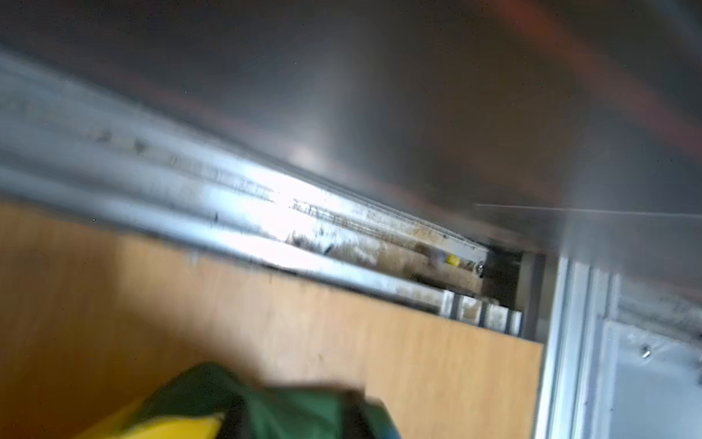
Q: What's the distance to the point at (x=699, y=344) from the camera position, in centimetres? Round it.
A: The depth is 45 centimetres.
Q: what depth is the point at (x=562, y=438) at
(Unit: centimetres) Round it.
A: I'd estimate 32 centimetres.
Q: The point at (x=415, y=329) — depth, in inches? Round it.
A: That's 9 inches.
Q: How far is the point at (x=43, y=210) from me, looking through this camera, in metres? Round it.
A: The point at (x=43, y=210) sits about 0.12 metres away.
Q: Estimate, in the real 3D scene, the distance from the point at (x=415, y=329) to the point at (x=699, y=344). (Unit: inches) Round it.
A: Roughly 14 inches in a straight line.
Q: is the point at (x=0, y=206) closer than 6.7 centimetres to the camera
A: nope
